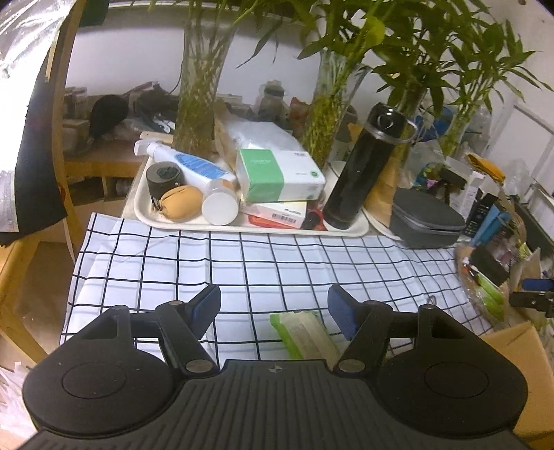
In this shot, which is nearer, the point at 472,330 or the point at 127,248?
the point at 127,248

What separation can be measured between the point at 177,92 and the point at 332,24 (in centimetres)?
68.2

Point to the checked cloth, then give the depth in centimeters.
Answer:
(242, 263), 36.0 centimeters

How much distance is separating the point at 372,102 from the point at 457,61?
1.805 ft

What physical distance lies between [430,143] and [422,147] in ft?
0.12

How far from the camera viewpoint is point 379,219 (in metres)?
0.52

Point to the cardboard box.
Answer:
(523, 350)

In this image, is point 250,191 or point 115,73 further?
point 115,73

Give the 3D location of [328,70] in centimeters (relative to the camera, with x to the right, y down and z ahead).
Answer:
(10.4, -30.6, 41.5)

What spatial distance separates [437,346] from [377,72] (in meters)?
0.56

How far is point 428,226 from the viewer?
451 millimetres

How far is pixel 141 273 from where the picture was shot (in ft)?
0.97

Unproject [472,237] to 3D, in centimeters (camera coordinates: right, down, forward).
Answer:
(60.9, 2.2, 61.6)

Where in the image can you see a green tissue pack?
(302,332)

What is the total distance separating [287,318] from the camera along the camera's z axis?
297 millimetres

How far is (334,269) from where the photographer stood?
40.2 centimetres

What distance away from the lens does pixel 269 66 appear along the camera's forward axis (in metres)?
0.83

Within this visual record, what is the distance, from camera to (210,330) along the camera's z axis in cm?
27.2

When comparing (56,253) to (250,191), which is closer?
(250,191)

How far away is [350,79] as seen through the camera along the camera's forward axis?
1.356 ft
